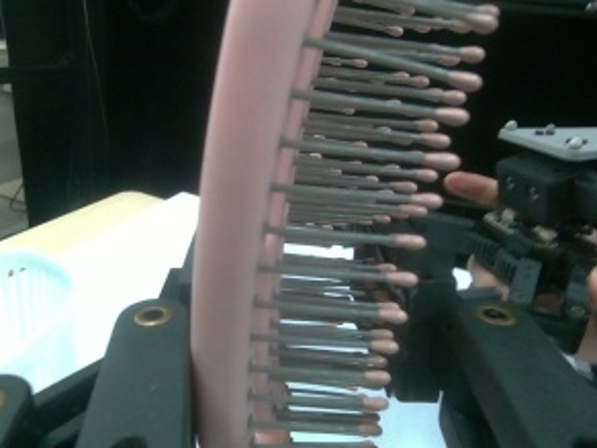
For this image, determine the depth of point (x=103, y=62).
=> 1325 millimetres
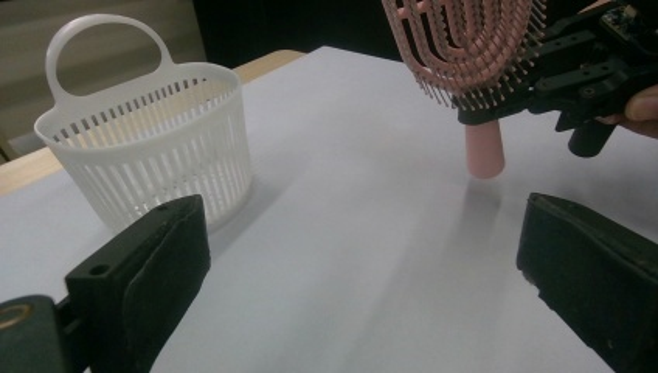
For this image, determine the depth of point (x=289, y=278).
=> 232 millimetres
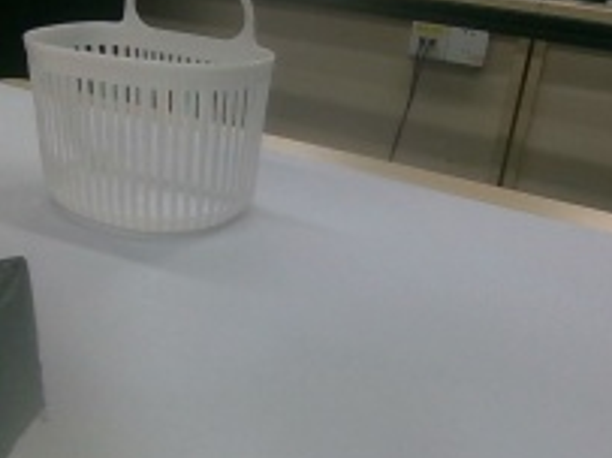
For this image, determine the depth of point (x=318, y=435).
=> 227 millimetres
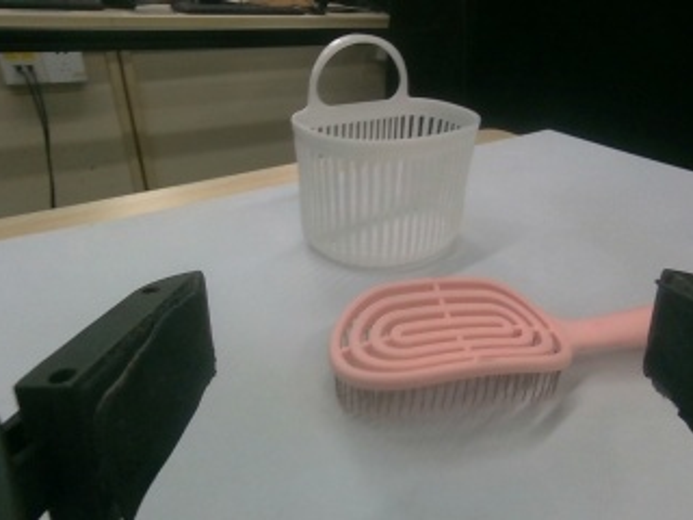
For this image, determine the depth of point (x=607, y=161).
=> 554 millimetres
